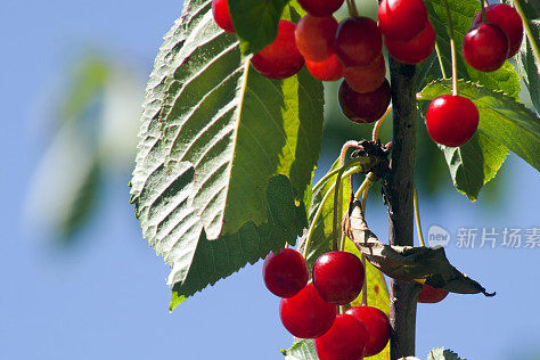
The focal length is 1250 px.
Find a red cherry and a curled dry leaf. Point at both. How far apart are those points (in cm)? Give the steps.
Red cherry: at (279, 54), depth ≈ 44.6 cm
Curled dry leaf: at (407, 259), depth ≈ 44.3 cm
Gap across the image ≈ 8.6 cm
Depth gap = 44.6 - 44.3 = 0.3 cm
Straight-line distance = sqrt(gap across the image^2 + depth gap^2) = sqrt(8.6^2 + 0.3^2) = 8.6 cm
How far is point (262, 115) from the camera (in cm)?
49.4
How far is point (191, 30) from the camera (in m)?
0.49
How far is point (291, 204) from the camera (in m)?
0.49
